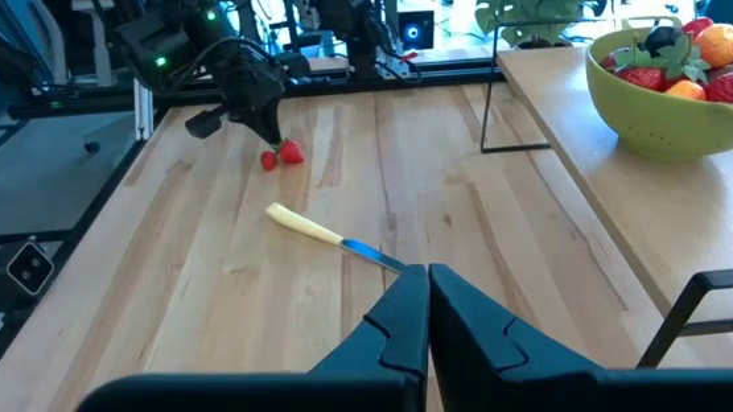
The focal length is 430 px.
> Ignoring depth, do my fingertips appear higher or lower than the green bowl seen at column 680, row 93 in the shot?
lower
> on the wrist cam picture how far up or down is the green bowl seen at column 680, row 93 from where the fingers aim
up 3.2 centimetres
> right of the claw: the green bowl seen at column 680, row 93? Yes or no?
yes
